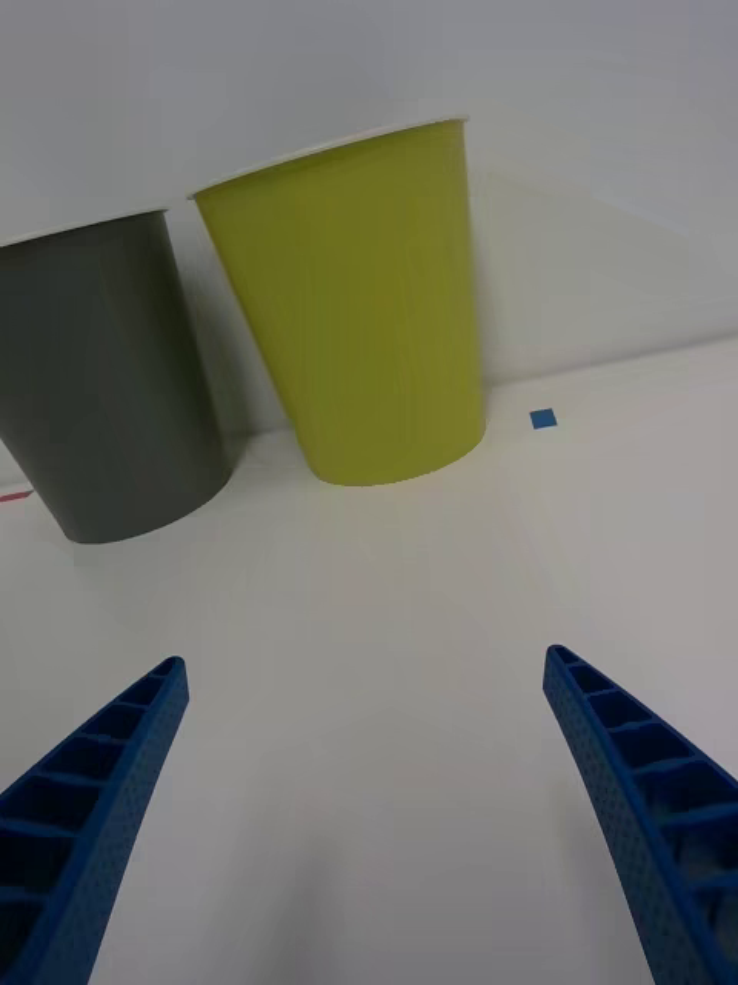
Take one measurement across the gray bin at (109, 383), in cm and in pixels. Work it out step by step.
Real span ~ 23.0 cm
Edges: (54, 234), (144, 533)
Span in the image = sqrt((144 - 54)**2 + (533 - 234)**2) = 312 px
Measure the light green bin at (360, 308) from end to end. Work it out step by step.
Real span ~ 22.9 cm
Edges: (326, 149), (412, 477)
Span in the image = sqrt((412 - 326)**2 + (477 - 149)**2) = 339 px
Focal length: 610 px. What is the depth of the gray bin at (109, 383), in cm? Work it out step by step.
Distance = focal length * real span / span in the image = 610 * 23.0 / 312 = 45.0 cm
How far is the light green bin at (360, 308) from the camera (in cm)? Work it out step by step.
Distance = focal length * real span / span in the image = 610 * 22.9 / 339 = 41.2 cm
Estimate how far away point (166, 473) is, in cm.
48.8
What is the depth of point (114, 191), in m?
0.536
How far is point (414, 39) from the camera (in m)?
0.472
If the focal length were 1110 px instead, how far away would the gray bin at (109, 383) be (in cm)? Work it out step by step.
Distance = focal length * real span / span in the image = 1110 * 23.0 / 312 = 81.8 cm
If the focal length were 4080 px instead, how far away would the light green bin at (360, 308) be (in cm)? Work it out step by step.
Distance = focal length * real span / span in the image = 4080 * 22.9 / 339 = 275.6 cm
